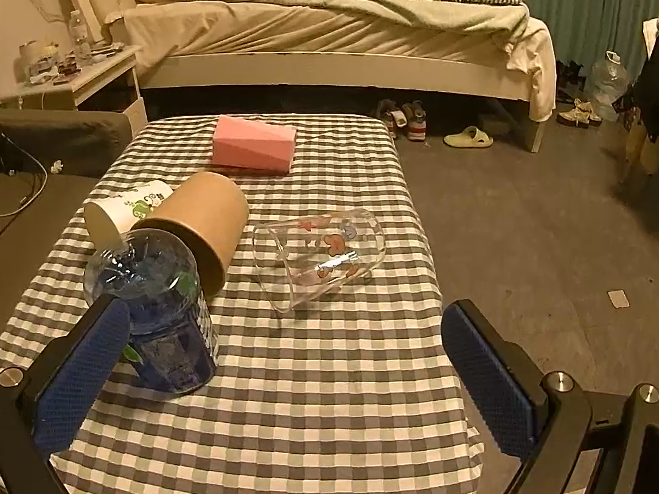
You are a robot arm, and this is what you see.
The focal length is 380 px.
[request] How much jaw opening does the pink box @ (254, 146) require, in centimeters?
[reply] 5.8 cm
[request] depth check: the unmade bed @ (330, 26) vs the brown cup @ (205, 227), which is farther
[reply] The unmade bed
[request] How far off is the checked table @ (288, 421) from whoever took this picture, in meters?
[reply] 0.220 m
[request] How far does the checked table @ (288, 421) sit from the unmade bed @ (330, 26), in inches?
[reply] 54.6 in
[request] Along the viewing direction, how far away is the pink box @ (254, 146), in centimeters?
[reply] 44.5 cm
